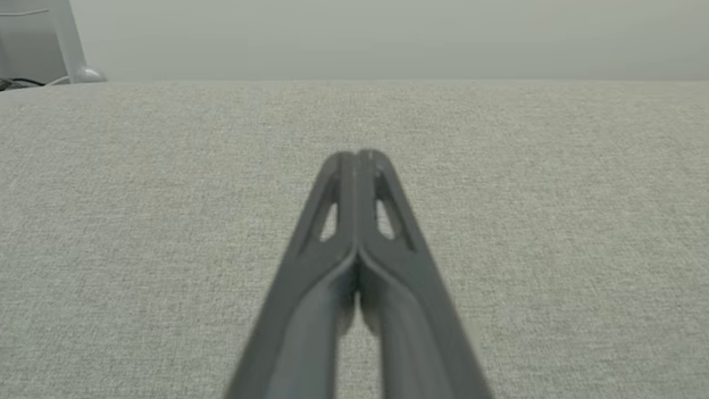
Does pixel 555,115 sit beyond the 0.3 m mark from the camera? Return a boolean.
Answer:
True
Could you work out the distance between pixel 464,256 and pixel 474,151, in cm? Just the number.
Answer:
9.7
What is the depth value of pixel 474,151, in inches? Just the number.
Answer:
14.4
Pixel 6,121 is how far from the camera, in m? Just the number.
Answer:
0.406
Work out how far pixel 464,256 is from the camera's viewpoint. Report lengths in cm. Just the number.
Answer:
29.4
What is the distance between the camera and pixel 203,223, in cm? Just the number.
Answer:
30.9
